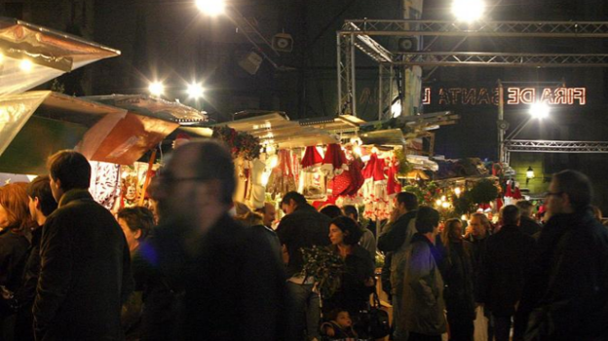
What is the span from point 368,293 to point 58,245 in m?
3.84

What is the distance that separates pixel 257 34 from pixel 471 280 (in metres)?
13.0

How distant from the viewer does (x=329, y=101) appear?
22875 millimetres

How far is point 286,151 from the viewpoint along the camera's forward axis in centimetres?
1170

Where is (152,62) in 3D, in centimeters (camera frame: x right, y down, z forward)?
(-493, -351, 2192)

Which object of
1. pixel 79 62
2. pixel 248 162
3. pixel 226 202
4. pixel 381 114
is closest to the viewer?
pixel 226 202

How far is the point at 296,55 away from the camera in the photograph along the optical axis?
22906 mm

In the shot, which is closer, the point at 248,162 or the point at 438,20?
the point at 248,162

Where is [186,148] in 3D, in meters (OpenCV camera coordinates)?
(-0.50, -0.09, 2.87)

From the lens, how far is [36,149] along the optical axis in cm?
722

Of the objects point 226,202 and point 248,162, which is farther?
point 248,162

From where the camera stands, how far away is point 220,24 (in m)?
22.2

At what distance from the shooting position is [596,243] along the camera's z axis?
182 inches

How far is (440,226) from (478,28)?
5130mm

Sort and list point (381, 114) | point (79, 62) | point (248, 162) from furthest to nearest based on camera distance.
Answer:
point (381, 114) → point (248, 162) → point (79, 62)

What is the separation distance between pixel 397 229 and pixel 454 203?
32.8 feet

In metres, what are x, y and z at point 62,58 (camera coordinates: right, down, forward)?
(-1.98, -0.92, 5.53)

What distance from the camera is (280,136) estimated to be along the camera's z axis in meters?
11.0

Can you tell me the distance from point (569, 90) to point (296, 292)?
116 feet

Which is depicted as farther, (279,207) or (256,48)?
(256,48)

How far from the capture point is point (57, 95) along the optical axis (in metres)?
6.67

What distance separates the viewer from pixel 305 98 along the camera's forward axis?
22688mm

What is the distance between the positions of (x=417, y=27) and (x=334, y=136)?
11031mm
